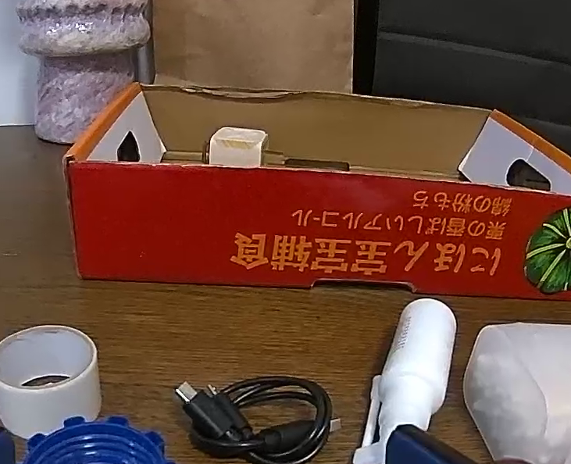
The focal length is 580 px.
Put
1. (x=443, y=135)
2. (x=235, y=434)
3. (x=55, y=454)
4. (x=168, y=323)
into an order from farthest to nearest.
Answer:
(x=443, y=135)
(x=168, y=323)
(x=235, y=434)
(x=55, y=454)

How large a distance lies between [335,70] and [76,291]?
1.208ft

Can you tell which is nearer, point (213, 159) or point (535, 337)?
point (535, 337)

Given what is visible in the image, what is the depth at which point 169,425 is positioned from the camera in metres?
0.217

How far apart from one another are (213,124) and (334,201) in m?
0.238

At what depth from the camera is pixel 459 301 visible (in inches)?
12.90

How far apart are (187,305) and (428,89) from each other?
0.354 metres

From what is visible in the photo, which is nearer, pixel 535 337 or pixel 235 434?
pixel 235 434

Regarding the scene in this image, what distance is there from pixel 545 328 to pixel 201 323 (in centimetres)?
16.3

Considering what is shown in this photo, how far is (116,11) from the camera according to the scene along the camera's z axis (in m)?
0.504

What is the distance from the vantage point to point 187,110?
49.8 centimetres

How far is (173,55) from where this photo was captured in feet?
1.888

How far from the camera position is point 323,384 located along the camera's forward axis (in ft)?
0.820

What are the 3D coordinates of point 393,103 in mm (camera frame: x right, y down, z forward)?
(97, -115, 507)

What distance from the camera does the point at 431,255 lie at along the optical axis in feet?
1.046

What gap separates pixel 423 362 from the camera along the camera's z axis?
0.227m

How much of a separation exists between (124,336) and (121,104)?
0.683 ft

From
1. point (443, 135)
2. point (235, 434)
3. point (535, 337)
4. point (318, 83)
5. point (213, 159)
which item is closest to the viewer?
point (235, 434)

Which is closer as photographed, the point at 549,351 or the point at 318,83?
the point at 549,351

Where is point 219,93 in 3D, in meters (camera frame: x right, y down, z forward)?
(-0.054, -0.120, 0.493)

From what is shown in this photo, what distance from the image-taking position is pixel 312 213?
301mm

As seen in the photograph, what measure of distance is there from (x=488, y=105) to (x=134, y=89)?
0.336 metres

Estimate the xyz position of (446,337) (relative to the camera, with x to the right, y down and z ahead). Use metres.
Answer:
(0.072, 0.045, 0.249)
